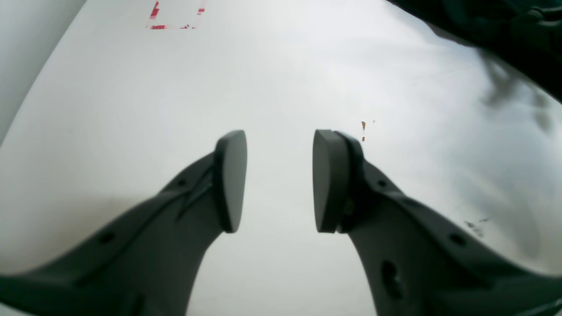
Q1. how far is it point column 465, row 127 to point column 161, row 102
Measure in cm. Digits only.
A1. 32.9

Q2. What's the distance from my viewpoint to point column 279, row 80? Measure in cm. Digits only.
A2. 27.8

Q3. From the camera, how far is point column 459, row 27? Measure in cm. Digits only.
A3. 28.4

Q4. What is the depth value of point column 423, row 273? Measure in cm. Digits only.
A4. 6.0

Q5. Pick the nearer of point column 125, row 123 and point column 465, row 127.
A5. point column 465, row 127

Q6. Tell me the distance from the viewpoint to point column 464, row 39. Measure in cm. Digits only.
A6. 27.0

